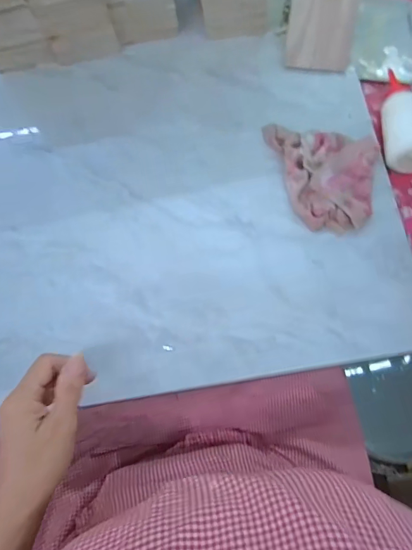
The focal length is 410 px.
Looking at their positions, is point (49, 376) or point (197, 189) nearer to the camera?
point (49, 376)

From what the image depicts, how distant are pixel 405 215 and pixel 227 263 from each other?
238 millimetres

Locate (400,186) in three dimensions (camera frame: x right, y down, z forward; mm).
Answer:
(255, -116, 516)

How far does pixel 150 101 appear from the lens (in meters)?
0.560

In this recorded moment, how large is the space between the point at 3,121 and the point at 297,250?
44.1 centimetres

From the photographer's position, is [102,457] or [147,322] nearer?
[147,322]

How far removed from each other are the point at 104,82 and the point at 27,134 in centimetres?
12.9

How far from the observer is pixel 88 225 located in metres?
0.521

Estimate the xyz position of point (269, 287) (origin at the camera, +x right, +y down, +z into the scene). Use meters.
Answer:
(0.076, 0.015, 0.486)

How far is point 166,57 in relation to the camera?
22.48 inches

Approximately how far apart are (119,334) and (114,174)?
21.0cm

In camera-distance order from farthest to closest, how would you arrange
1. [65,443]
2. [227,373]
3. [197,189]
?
1. [197,189]
2. [227,373]
3. [65,443]

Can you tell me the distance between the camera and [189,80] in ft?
1.829

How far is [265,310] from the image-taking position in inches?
18.95

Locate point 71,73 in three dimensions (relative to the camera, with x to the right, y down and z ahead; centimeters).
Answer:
(-19.6, -29.4, 58.9)

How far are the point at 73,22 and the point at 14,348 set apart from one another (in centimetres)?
42.1

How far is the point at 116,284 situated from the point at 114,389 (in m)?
0.123

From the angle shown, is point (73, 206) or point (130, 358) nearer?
point (130, 358)

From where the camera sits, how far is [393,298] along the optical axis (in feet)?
1.555

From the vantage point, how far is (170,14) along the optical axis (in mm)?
544

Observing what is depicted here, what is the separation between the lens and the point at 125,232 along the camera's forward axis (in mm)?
516

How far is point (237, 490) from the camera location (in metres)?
0.273

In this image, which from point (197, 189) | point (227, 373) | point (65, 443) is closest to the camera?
point (65, 443)
